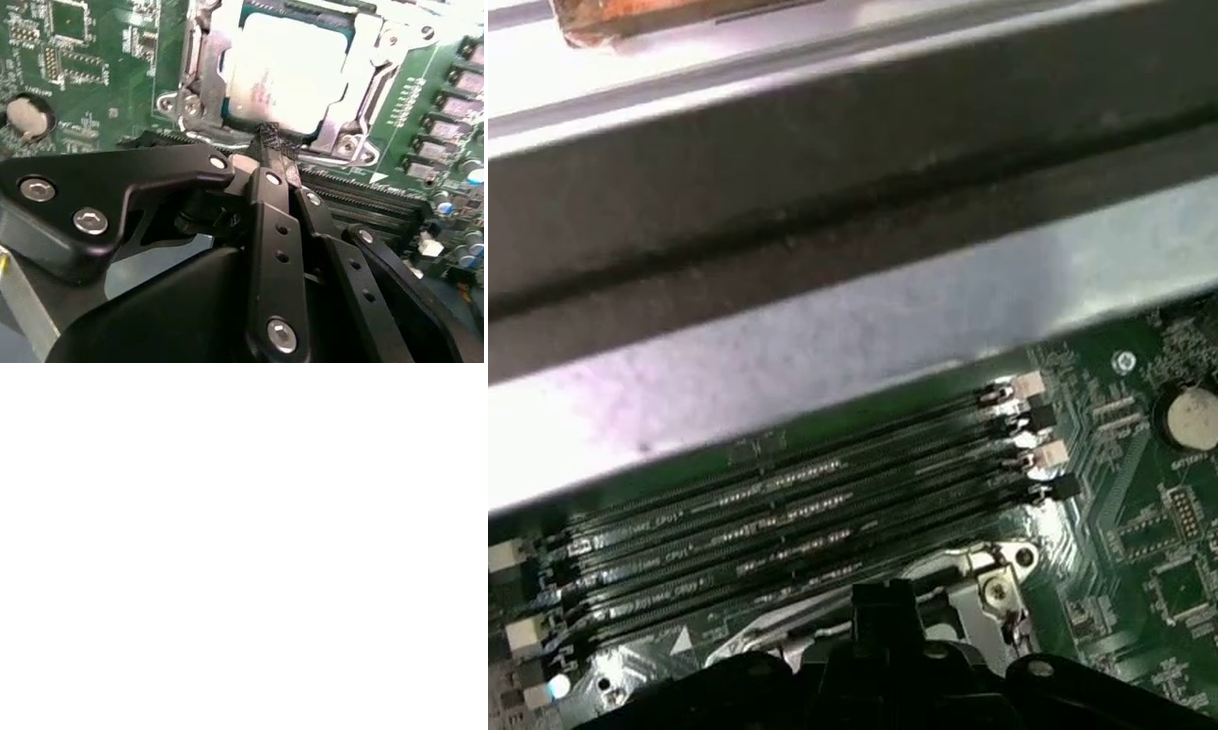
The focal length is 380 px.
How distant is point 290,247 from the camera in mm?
87

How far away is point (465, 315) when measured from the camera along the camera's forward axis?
0.188 m

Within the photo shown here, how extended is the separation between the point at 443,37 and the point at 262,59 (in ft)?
0.222

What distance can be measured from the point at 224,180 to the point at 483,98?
0.369ft

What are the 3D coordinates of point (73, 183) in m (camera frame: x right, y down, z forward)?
(-0.035, 0.000, 0.078)

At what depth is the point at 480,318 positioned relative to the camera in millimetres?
181

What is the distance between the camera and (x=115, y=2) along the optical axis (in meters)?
0.147

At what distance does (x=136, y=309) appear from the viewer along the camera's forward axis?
0.064 metres

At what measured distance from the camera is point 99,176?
0.083 metres

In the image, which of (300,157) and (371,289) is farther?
(300,157)

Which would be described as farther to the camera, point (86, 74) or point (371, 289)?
point (86, 74)

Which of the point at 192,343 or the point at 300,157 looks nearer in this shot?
the point at 192,343

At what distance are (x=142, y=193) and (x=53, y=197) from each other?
21mm

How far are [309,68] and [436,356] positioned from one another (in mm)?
103

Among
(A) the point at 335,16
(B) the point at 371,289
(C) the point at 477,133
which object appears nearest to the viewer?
(B) the point at 371,289

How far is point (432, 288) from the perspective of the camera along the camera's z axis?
201 mm

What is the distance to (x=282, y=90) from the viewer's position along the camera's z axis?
149mm

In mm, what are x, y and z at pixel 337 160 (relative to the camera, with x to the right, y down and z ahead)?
(44, -9, 171)

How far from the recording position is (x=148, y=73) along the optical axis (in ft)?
0.530

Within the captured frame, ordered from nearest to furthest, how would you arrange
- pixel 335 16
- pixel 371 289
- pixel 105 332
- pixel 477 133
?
pixel 105 332
pixel 371 289
pixel 335 16
pixel 477 133

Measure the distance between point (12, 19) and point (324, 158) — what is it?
14.9cm

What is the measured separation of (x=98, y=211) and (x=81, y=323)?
0.023 metres

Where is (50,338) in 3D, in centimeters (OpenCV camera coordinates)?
(-3.2, 2.7, 6.3)
